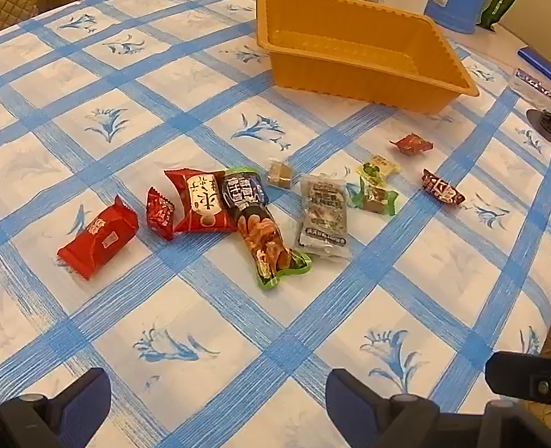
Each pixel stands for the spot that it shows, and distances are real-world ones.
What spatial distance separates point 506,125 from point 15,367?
0.670 metres

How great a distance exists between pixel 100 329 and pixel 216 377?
0.092m

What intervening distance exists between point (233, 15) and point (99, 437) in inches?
24.19

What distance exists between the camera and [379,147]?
0.485m

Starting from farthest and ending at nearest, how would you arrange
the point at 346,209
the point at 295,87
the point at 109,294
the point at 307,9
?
the point at 307,9
the point at 295,87
the point at 346,209
the point at 109,294

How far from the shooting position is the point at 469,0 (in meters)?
0.759

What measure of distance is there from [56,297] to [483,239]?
0.403 m

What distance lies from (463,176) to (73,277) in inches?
16.67

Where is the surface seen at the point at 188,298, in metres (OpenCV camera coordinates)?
(-0.065, 0.055, 0.327)

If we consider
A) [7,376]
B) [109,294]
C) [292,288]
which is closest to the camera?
[7,376]

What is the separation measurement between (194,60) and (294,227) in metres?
0.283

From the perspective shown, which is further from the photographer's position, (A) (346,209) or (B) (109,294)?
(A) (346,209)

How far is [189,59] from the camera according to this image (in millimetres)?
538

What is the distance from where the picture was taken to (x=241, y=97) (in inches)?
19.64

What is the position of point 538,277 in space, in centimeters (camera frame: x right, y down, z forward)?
(28.1, 4.9, 41.3)

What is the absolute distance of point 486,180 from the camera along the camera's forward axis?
0.494 m

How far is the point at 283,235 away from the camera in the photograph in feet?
1.254

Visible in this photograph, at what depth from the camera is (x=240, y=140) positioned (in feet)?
1.477

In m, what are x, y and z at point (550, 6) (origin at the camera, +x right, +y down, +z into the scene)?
(0.851, -0.670, 1.046)

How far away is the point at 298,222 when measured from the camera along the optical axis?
0.395 m

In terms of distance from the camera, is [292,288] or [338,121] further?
[338,121]

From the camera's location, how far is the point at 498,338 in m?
0.356

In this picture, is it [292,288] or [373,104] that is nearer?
[292,288]
